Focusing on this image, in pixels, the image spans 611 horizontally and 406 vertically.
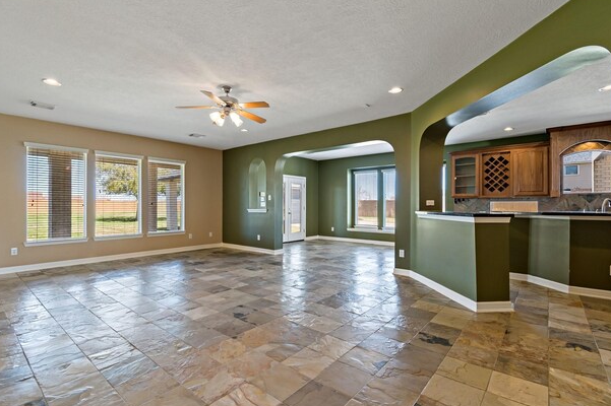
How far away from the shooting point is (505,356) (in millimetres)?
2336

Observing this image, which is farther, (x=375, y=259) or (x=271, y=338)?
(x=375, y=259)

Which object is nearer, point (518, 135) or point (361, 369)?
point (361, 369)

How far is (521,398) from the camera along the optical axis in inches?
72.5

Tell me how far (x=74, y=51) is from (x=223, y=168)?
5503 millimetres

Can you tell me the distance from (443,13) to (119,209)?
676 centimetres

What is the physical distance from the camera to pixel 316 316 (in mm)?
3137

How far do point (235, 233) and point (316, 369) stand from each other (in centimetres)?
620

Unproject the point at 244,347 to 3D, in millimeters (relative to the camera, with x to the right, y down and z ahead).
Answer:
(-532, 1255, 2447)

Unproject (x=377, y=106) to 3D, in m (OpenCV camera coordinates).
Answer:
(1.12, -1.52, 4.51)

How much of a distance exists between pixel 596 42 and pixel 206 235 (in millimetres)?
7870

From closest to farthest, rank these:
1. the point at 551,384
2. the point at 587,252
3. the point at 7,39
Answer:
the point at 551,384 < the point at 7,39 < the point at 587,252

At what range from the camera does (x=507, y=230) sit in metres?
3.41

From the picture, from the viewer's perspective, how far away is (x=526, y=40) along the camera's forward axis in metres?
2.61

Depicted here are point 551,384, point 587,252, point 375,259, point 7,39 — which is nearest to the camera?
point 551,384

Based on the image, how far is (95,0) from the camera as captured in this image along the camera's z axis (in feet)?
6.97

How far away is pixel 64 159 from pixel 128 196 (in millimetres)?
1337

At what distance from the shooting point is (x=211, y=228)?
8.06m

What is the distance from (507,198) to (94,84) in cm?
809

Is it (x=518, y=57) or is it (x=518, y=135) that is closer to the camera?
(x=518, y=57)

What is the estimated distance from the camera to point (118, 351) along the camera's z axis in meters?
2.34

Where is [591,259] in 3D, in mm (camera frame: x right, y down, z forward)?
(3849, 764, 3943)

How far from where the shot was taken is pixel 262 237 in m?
7.28
